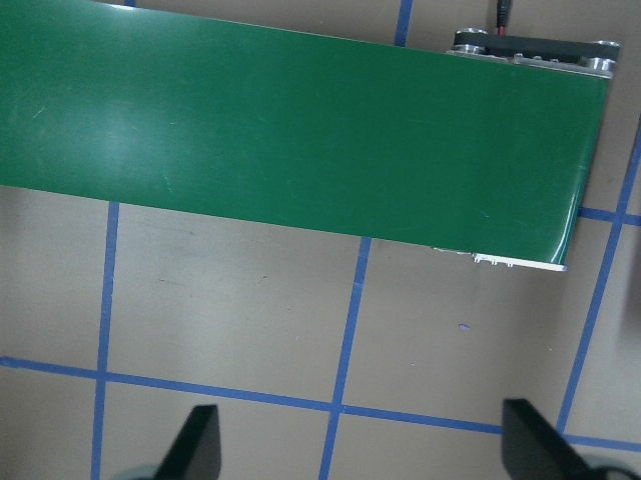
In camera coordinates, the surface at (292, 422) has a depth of 0.487 m.
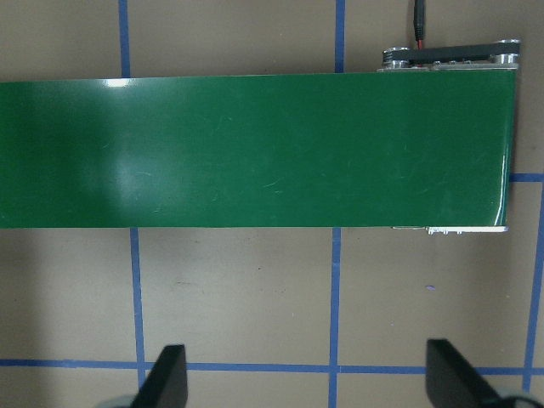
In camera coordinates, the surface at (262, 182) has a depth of 0.391 m.
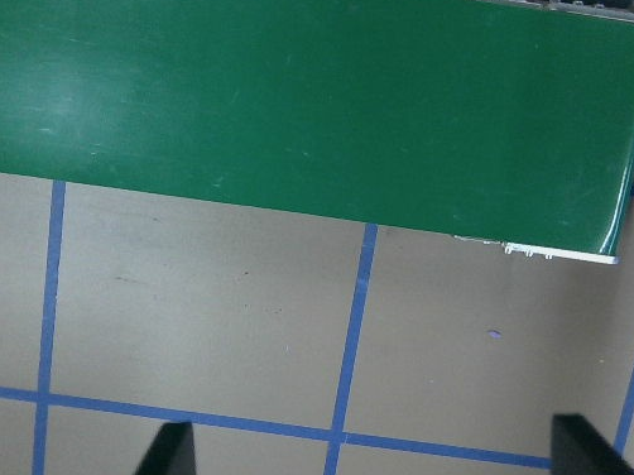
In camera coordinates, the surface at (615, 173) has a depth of 0.379 m.
